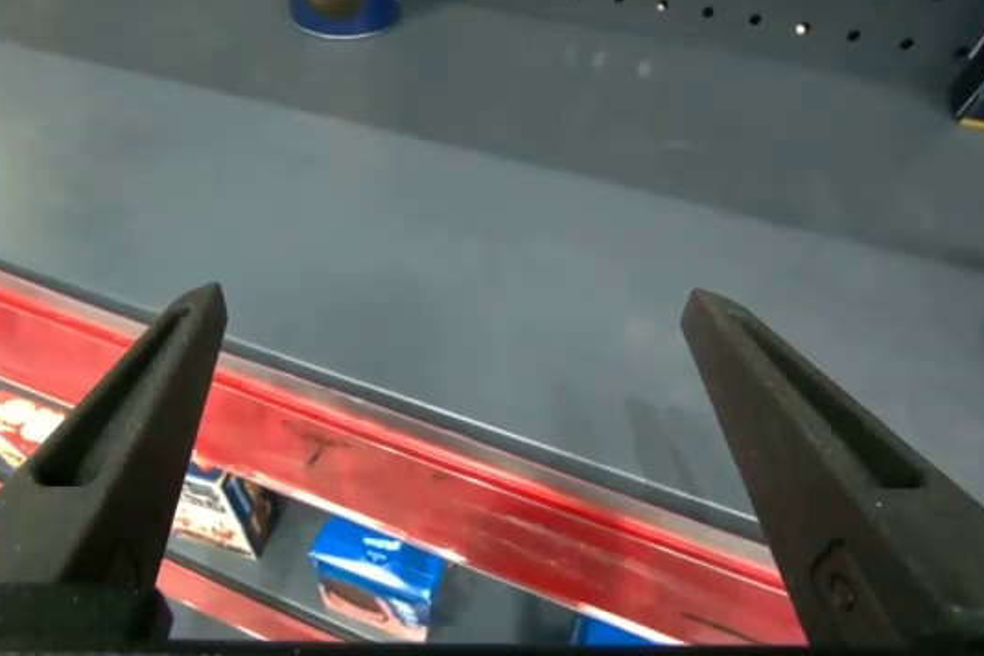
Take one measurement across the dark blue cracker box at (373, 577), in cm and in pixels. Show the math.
True size ~ 9.6 cm
Opposite edges: (310, 553), (432, 601)
Size in the image = sqrt((432 - 310)**2 + (601 - 553)**2) = 131 px
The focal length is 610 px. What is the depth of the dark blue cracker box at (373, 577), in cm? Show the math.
Distance from the camera = focal length * true size / size in the image = 610 * 9.6 / 131 = 44.7 cm
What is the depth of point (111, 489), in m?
0.075
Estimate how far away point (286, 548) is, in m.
0.532
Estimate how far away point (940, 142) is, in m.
0.267
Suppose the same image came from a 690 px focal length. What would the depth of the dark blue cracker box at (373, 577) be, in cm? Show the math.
Distance from the camera = focal length * true size / size in the image = 690 * 9.6 / 131 = 50.6 cm
